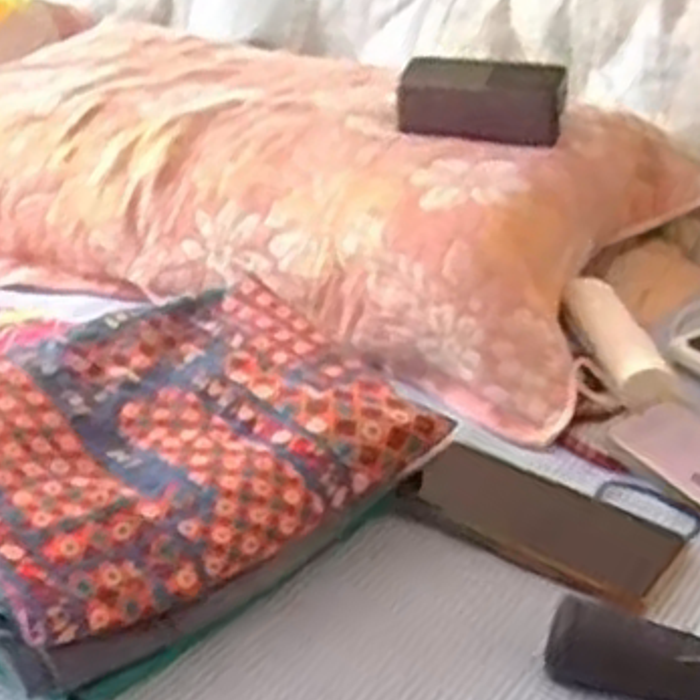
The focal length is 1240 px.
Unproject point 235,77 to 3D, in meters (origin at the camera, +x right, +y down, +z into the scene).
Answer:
(-0.107, -0.247, 1.169)

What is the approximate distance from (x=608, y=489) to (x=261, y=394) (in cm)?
23.6

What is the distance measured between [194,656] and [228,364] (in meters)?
0.192

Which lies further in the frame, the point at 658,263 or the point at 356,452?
the point at 658,263

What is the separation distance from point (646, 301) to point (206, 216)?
0.378 m

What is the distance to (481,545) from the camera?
740mm

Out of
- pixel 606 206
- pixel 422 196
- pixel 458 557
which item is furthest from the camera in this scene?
pixel 606 206

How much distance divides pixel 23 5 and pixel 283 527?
2.827 ft

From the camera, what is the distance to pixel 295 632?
0.656 meters

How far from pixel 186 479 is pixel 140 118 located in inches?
19.43

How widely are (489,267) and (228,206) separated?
0.216 metres

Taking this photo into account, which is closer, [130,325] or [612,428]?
[130,325]

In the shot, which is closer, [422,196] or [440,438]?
[440,438]

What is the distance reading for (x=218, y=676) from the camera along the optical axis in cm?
61.5

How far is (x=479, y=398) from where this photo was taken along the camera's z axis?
2.863 ft

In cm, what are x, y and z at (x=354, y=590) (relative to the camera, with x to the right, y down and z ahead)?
(0.2, 13.6, 69.7)

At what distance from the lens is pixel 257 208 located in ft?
3.183

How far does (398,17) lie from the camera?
4.108ft

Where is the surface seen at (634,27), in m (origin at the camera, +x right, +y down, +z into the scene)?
(0.246, -0.278, 1.152)

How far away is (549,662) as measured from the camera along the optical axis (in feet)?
2.143

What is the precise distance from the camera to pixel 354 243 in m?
0.922

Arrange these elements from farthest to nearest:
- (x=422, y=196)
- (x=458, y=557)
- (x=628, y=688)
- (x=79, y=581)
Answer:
1. (x=422, y=196)
2. (x=458, y=557)
3. (x=628, y=688)
4. (x=79, y=581)

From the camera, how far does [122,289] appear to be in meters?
1.007
